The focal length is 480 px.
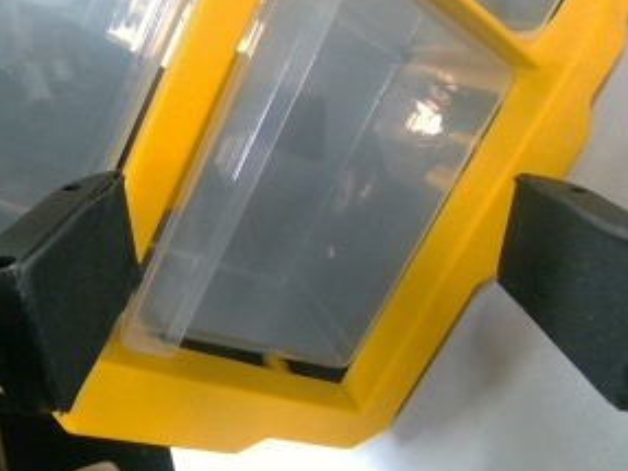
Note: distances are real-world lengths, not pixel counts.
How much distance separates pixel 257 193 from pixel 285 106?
1.02 inches

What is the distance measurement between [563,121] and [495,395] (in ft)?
0.274

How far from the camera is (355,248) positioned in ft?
0.482

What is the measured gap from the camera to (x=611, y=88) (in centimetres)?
15.1

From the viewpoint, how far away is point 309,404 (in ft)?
0.475

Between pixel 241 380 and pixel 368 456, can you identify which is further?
pixel 368 456

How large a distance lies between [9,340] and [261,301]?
3.06 inches

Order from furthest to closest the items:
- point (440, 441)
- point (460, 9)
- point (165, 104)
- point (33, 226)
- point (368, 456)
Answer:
point (368, 456)
point (440, 441)
point (460, 9)
point (165, 104)
point (33, 226)

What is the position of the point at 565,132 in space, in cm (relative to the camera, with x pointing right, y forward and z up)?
(7.4, 14.4, 3.0)

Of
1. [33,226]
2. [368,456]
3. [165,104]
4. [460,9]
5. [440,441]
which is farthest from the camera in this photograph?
[368,456]

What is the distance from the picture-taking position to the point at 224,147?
0.112 metres

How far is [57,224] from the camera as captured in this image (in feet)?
0.246

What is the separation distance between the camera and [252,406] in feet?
0.446

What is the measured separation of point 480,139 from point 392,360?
0.244ft

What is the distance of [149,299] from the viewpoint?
115 mm

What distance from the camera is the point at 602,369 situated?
0.081 m

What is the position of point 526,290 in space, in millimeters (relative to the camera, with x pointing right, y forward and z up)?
(44, 101, -11)

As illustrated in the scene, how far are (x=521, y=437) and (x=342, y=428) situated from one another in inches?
2.08

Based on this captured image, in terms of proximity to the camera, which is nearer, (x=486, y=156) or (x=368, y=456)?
(x=486, y=156)

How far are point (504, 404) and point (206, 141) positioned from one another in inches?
4.47

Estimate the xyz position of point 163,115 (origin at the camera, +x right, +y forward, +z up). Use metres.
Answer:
(-0.034, 0.105, 0.027)

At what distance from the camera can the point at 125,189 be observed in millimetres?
106
